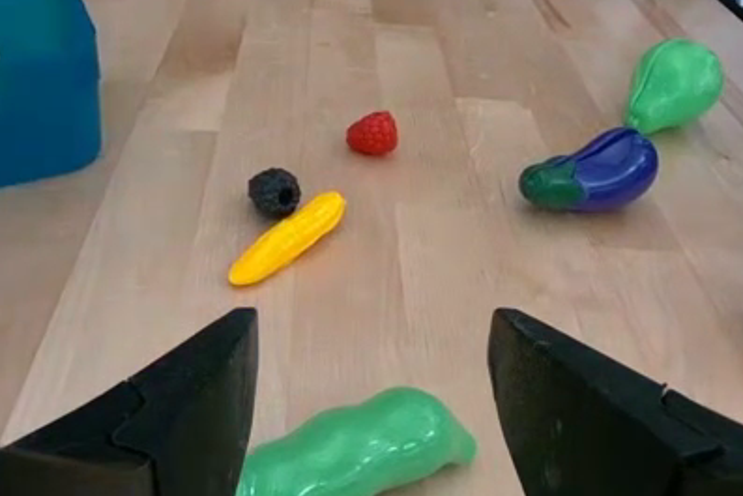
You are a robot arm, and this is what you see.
[request] After rotating the image 180 degrees, does the eggplant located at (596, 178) appear to the left of the strawberry located at (375, 130)?
[reply] Yes
[request] To bring the eggplant and the gripper together by moving only the gripper, which way should it go in the camera view: right or left?
[reply] Right
